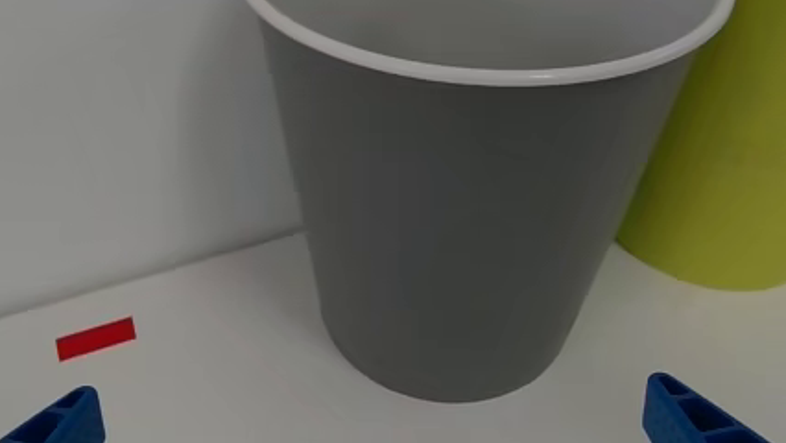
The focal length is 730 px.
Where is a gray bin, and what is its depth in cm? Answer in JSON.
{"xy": [475, 176], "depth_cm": 27.7}
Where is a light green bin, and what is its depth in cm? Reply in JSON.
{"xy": [751, 139], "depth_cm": 38.2}
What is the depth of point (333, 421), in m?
0.399
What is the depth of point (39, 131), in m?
0.394
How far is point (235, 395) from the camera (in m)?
0.411
